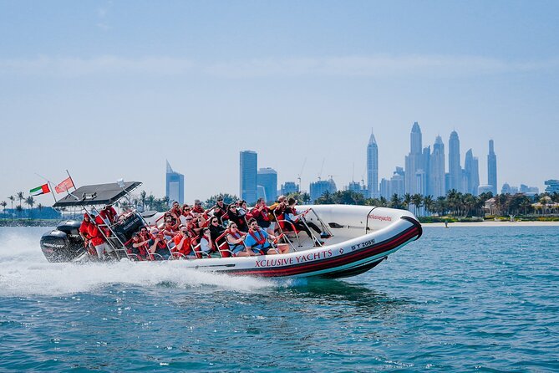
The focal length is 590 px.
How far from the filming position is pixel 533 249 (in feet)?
94.4

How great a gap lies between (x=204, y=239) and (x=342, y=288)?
132 inches

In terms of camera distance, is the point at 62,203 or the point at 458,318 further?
the point at 62,203

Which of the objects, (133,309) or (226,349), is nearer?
(226,349)

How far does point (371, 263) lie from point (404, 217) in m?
1.20

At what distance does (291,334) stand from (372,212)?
596 cm

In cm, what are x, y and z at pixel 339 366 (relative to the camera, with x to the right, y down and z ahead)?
(72, 215, 703)

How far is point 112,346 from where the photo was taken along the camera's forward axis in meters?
7.98

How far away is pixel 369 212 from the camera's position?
14016 millimetres

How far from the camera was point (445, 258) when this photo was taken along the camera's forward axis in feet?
77.7

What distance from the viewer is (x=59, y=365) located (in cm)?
717

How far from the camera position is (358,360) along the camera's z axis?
7.29m

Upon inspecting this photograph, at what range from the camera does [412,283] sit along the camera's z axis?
14461mm

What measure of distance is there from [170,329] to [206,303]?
2107mm

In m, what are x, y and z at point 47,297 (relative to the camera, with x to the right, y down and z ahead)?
(-4.62, 2.20, 11.69)

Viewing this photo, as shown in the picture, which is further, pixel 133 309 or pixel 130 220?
pixel 130 220

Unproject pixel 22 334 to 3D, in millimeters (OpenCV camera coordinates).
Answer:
(-3769, 2172, 8609)

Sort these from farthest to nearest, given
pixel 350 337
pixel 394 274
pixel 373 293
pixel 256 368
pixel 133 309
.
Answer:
pixel 394 274, pixel 373 293, pixel 133 309, pixel 350 337, pixel 256 368

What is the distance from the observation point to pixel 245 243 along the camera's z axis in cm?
1291

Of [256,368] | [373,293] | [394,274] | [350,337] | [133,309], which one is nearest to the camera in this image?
[256,368]

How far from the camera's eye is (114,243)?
1426 cm

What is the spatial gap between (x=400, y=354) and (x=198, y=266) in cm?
634

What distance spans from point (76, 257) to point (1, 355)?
7312mm
